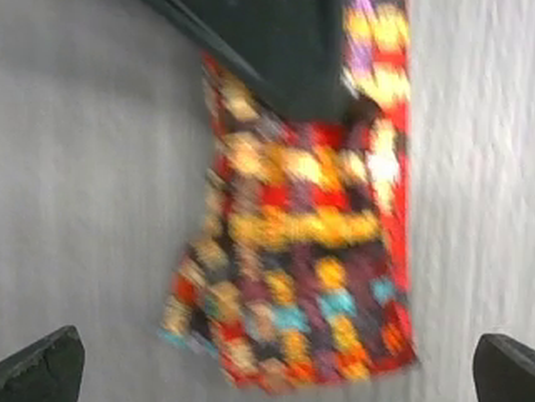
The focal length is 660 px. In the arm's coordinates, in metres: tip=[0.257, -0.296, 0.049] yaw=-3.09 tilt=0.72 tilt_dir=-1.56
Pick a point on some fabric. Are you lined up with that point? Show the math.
Fabric: pixel (292, 277)
Spot straight below the gripper: (284, 335)
Error right in the picture ≈ 0.002 m
Error up in the picture ≈ 0.014 m
Picture right, in the arm's axes = (cos(yaw), sin(yaw)) = (cos(-3.09), sin(-3.09)) = (-0.999, -0.052)
Picture up, in the arm's axes = (-sin(yaw), cos(yaw)) = (0.052, -0.999)
Move = error right × picture right + error up × picture up = 0.002 × (-0.999, -0.052) + 0.014 × (0.052, -0.999) = (-0.001, -0.014) m
Goal = tip + move = (0.257, -0.296) + (-0.001, -0.014) = (0.256, -0.310) m
Distance to move = √((-0.001)² + (-0.014)²) = 0.014 m
Lined up (within 0.02 m)? 0.014 < 0.02, so yes
